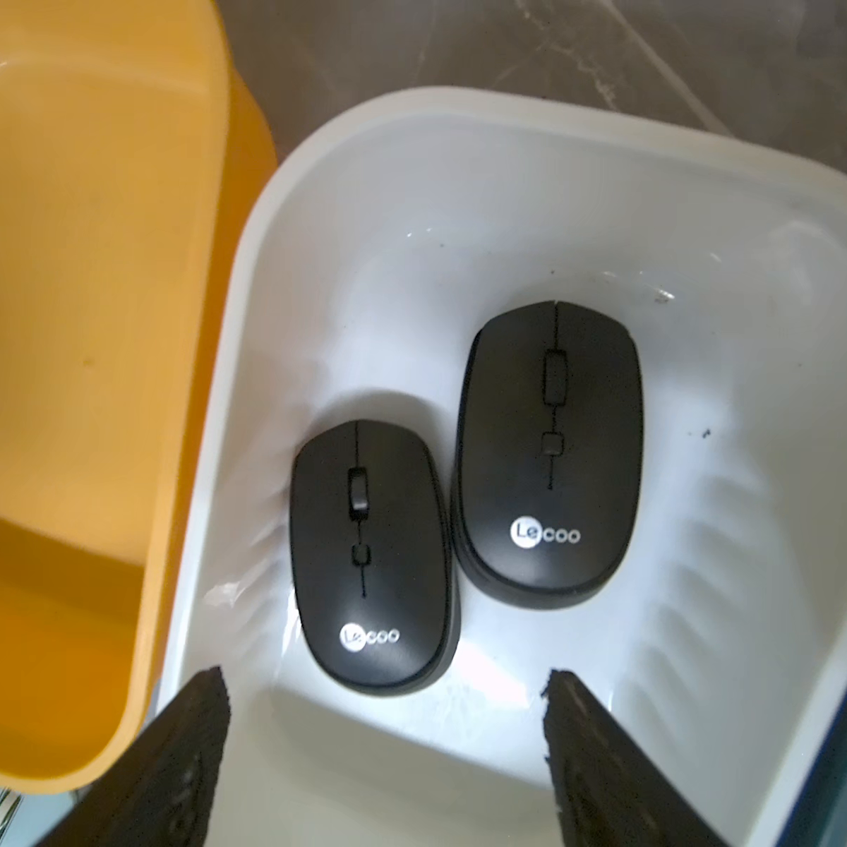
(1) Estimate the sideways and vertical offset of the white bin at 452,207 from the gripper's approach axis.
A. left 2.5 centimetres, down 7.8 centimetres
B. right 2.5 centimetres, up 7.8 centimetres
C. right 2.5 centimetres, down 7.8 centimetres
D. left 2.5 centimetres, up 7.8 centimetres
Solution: B.
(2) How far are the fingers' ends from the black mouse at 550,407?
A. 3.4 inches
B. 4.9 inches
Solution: A.
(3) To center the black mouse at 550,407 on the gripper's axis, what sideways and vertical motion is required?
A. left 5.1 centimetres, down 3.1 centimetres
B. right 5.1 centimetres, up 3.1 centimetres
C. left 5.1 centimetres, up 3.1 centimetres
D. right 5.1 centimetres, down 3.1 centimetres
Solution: B.
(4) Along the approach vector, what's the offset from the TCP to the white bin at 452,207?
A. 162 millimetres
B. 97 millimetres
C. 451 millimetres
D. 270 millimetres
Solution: B.
